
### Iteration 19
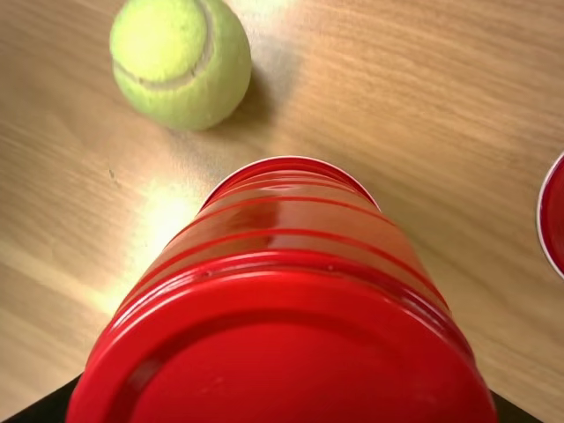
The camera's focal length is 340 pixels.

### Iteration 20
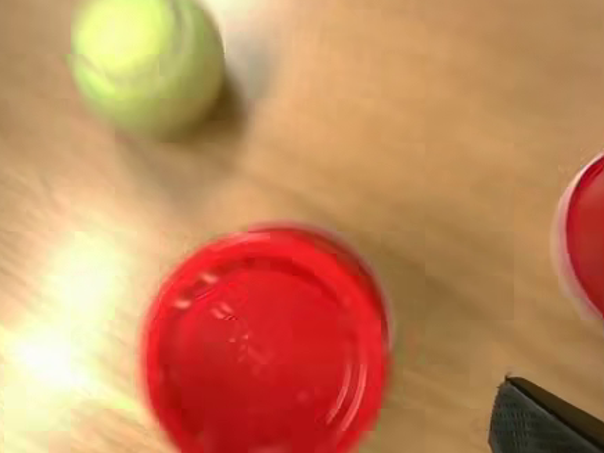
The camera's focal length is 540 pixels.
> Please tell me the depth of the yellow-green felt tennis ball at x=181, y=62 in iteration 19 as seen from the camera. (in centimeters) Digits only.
13.6
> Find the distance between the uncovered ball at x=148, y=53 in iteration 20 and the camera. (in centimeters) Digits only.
19.3
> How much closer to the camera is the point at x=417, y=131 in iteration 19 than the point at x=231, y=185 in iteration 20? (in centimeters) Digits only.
6.9
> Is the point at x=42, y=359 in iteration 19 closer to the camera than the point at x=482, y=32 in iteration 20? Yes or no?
Yes
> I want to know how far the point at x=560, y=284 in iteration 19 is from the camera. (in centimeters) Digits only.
17.5
